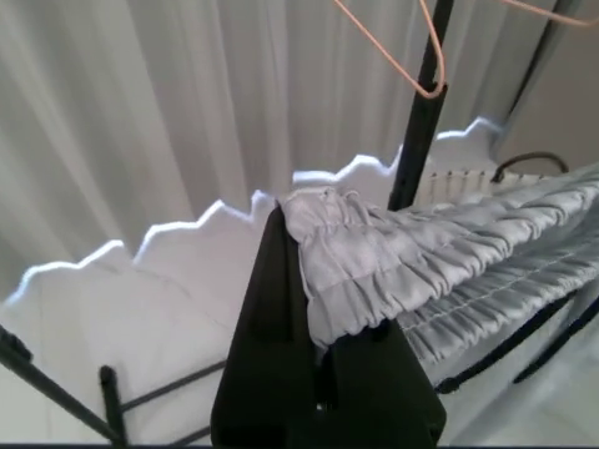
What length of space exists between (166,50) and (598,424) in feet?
4.56

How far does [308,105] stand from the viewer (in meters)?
1.31

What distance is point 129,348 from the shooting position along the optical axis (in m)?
1.11

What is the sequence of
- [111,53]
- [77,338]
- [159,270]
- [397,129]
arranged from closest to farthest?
[111,53] < [77,338] < [159,270] < [397,129]

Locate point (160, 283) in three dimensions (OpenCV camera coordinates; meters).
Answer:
(-0.445, 0.189, 1.259)

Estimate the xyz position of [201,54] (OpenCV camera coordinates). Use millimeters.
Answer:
(-257, -446, 1039)

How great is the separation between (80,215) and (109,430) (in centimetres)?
63.9

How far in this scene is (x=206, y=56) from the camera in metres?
1.05

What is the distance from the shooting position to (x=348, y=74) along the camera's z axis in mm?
1292

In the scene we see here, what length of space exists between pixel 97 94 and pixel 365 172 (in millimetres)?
996

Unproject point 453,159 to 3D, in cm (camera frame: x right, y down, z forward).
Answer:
(61.4, -26.3, 167.8)

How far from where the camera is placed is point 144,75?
100.6 cm

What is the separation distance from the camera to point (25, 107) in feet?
3.03

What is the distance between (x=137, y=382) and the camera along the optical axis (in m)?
1.05

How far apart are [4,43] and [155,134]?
408 mm

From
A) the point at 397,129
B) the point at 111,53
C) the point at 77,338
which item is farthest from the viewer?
the point at 397,129

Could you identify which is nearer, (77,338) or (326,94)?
(77,338)

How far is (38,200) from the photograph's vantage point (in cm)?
109.3

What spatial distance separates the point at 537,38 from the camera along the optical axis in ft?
5.04

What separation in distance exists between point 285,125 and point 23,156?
74.0 cm

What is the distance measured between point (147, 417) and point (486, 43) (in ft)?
5.22

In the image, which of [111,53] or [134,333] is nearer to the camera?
[111,53]

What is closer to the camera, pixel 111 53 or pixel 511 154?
pixel 111 53
